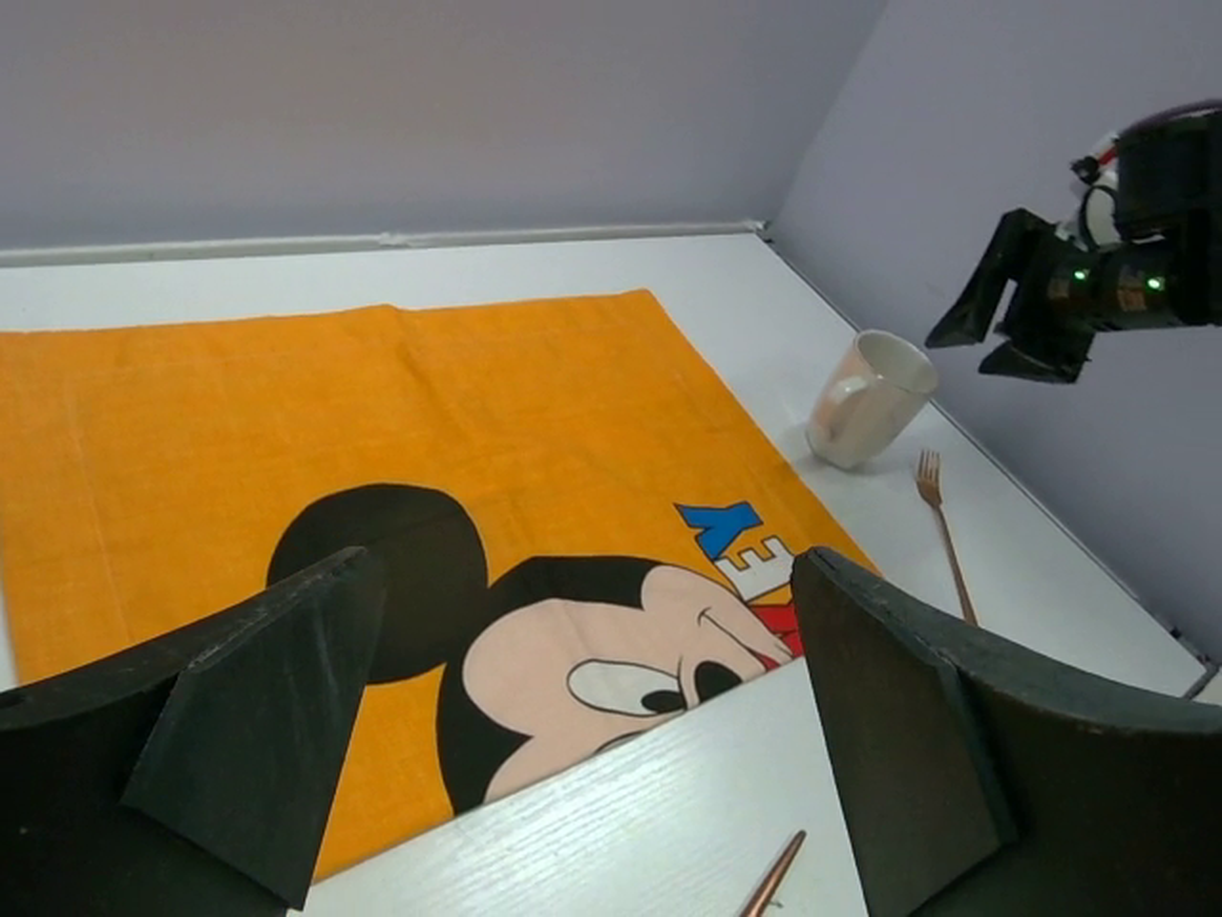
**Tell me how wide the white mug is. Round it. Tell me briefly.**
Just about 8 cm.

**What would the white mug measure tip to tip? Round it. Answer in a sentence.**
I'd guess 13 cm.

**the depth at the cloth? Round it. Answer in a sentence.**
It's about 55 cm away.

